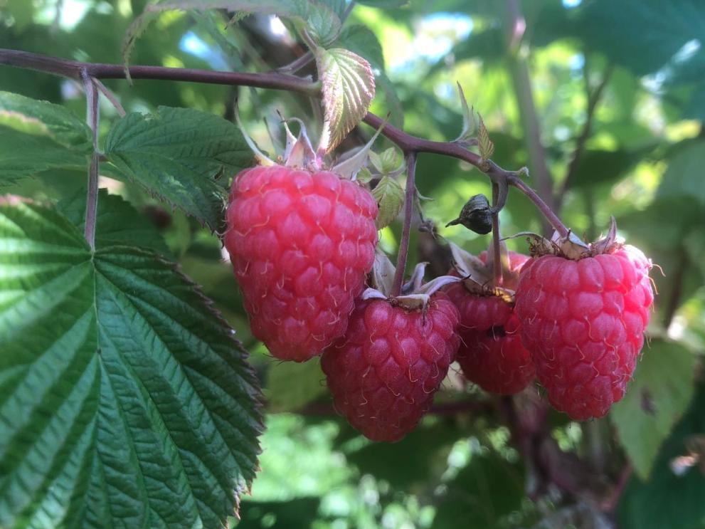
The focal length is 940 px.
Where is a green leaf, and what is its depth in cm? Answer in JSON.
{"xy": [687, 485], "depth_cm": 21.7}
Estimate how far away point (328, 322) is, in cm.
11.4
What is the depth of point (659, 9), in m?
0.214
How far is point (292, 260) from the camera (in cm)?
11.2
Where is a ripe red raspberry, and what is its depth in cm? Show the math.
Location: (299, 255)
Edge pixels: (297, 169), (302, 359)
Size in pixels = √((302 - 297)² + (359 - 169)²) = 190 px
Physical size ≈ 2.3 cm
Distance from the camera = focal length · physical size / size in pixels = 940 · 2.3 / 190 = 11.4 cm
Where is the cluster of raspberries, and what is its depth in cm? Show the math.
Location: (460, 323)
Edge pixels: (231, 261), (634, 360)
Size in pixels = √((634 - 231)² + (360 - 261)²) = 415 px
Physical size ≈ 5.4 cm
Distance from the camera = focal length · physical size / size in pixels = 940 · 5.4 / 415 = 12.2 cm
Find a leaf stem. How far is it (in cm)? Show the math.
Location: (95, 157)
Edge pixels: (84, 68), (92, 249)
Size in pixels = √((92 - 84)² + (249 - 68)²) = 181 px
Physical size ≈ 2.2 cm
Distance from the camera = focal length · physical size / size in pixels = 940 · 2.2 / 181 = 11.4 cm
